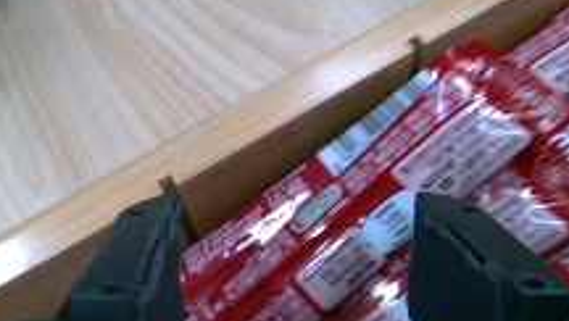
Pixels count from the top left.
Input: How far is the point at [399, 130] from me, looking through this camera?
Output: 13.1 cm
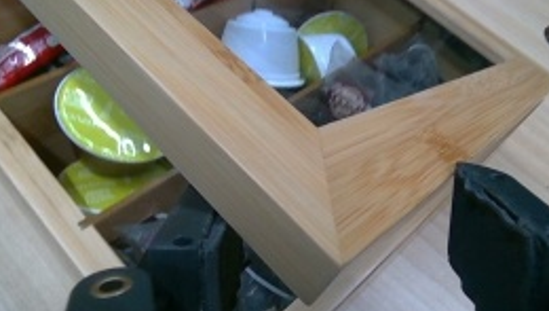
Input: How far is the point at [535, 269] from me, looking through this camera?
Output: 6.7 cm
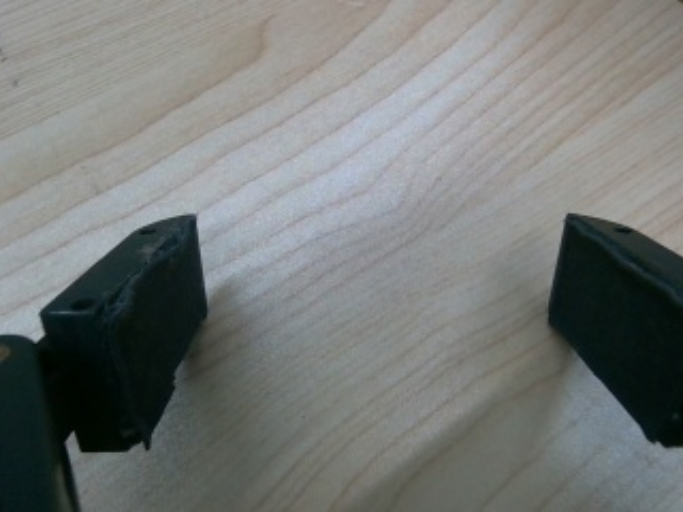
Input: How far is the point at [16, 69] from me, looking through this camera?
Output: 13.1 cm
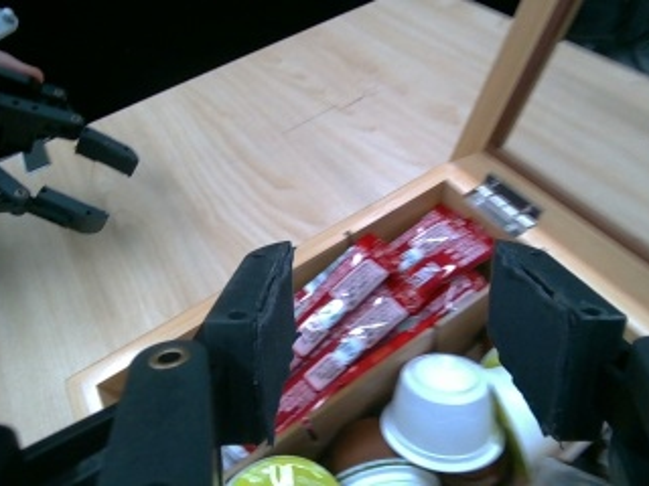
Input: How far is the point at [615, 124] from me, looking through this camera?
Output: 36.7 cm
